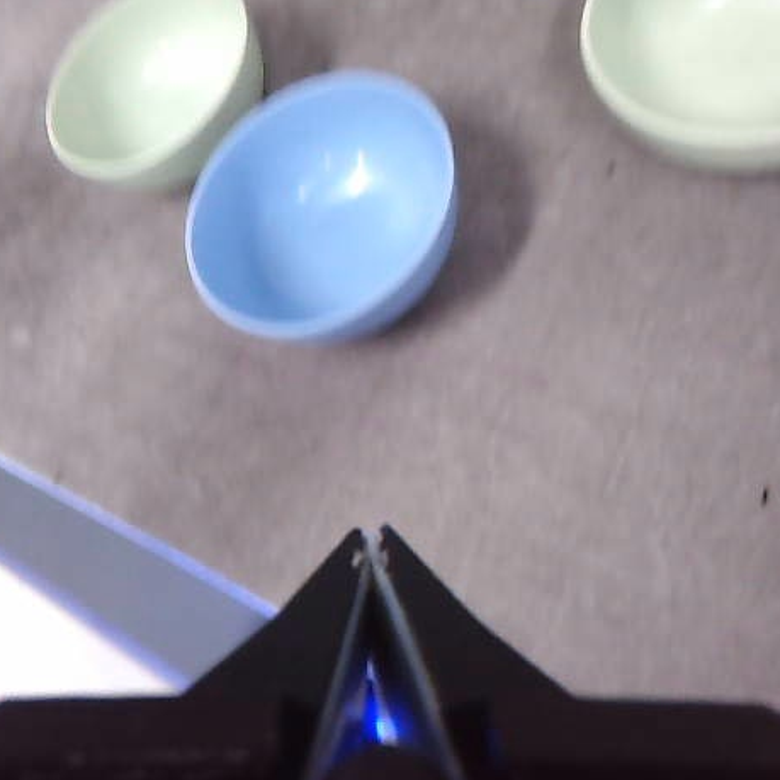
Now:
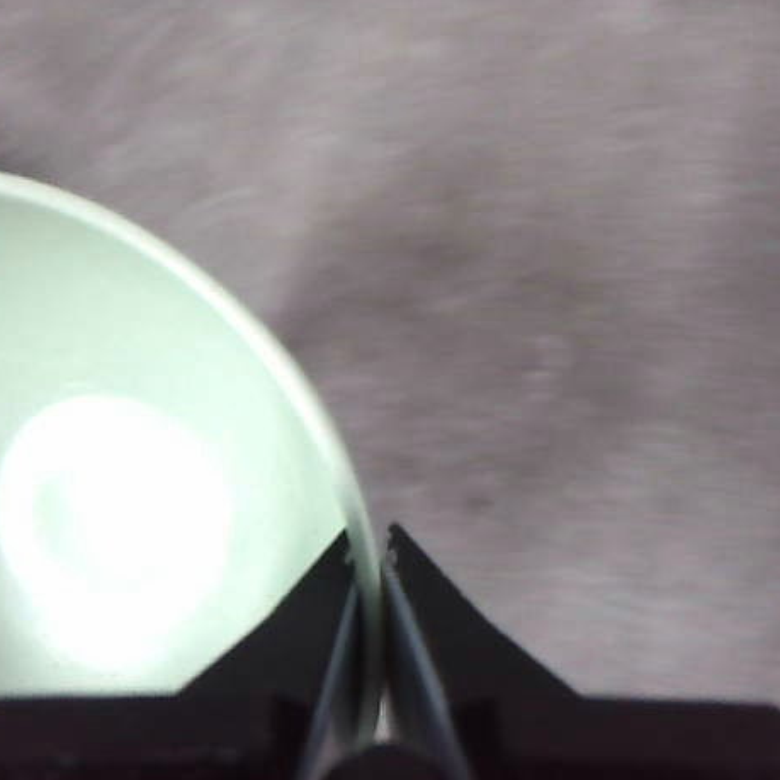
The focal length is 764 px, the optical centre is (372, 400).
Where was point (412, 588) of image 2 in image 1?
on the gripper
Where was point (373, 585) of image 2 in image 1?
on the gripper
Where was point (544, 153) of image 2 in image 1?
out of view
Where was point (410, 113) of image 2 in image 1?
out of view
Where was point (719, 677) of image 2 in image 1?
out of view
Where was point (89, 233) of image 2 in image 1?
out of view
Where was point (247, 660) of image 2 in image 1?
on the gripper
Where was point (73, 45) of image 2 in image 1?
out of view
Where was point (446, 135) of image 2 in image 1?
out of view
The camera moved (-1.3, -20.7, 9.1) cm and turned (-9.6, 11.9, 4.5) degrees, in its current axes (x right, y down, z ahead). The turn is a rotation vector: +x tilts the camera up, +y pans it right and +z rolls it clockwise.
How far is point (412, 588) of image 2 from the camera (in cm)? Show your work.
In image 1: it moves with the camera, so can't triangulate
Depth ≈ 10.5 cm
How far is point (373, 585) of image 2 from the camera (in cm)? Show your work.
In image 1: it moves with the camera, so can't triangulate
Depth ≈ 11.3 cm
